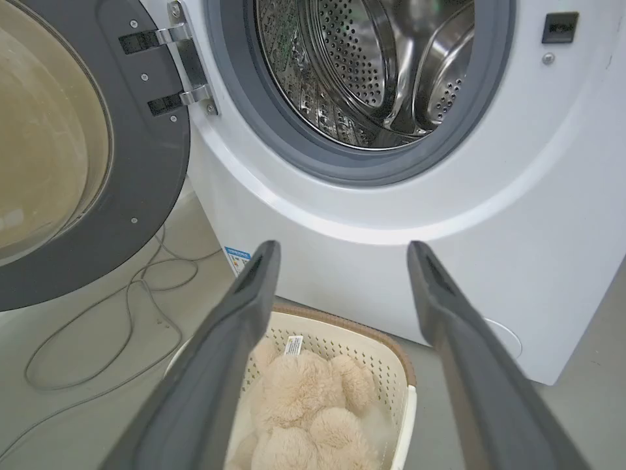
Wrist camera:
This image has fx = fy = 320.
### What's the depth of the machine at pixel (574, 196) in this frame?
Around 0.270 metres.

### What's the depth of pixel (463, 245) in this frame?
Around 0.364 metres.

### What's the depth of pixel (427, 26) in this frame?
Around 0.577 metres.

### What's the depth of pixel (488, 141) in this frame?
Around 0.299 metres.

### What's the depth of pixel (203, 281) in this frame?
Around 0.828 metres.

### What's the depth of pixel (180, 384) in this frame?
Around 0.067 metres.

